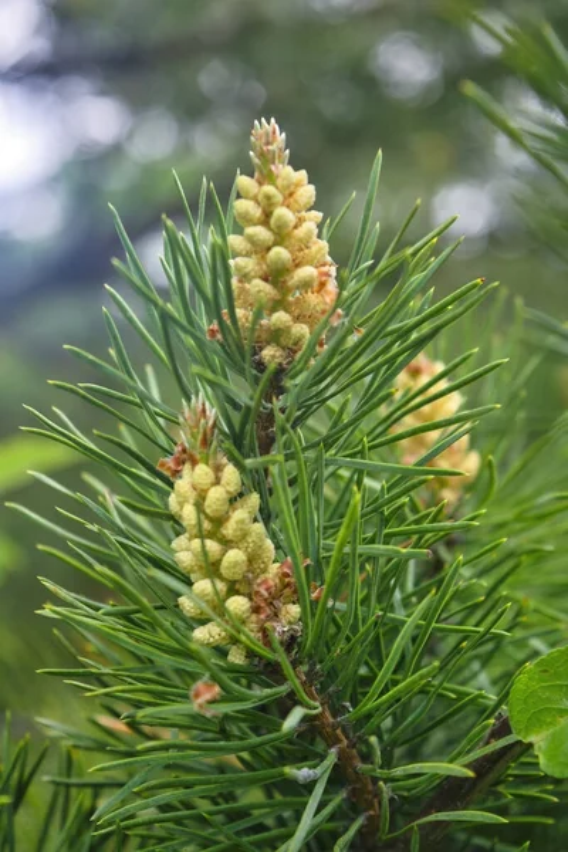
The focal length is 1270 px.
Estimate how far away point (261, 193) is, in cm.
22.1
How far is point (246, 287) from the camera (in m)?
0.228
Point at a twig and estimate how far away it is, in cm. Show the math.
Position in the image: (348, 767)
Endpoints: (300, 669), (378, 848)
Span in pixels = sqrt((378 - 300)^2 + (848 - 669)^2) = 195 px
True span ≈ 3.6 cm
Depth = focal length * true span / span in pixels = 1270 * 3.6 / 195 = 23.4 cm
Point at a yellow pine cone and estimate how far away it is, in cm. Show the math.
Position in the image: (280, 253)
Endpoints: (269, 122), (288, 361)
Span in pixels = sqrt((288 - 269)^2 + (361 - 122)^2) = 240 px
True span ≈ 4.2 cm
Depth = focal length * true span / span in pixels = 1270 * 4.2 / 240 = 22.2 cm
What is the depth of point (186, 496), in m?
0.221
